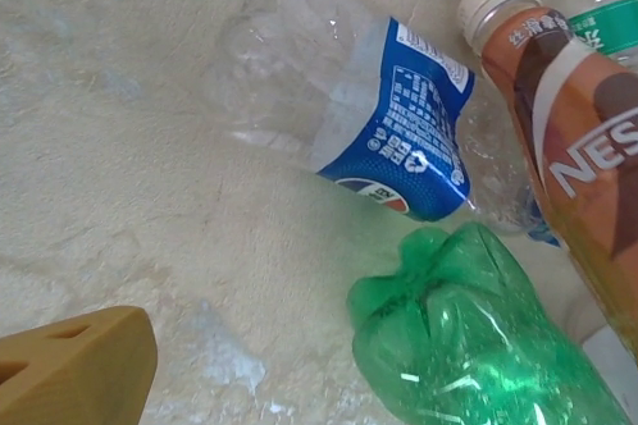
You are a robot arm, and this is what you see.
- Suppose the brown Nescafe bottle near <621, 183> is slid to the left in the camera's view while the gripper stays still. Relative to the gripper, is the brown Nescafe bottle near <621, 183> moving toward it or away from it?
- toward it
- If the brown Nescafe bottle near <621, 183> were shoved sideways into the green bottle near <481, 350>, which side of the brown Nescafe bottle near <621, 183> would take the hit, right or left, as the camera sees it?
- left
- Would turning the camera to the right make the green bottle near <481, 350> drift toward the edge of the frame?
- no
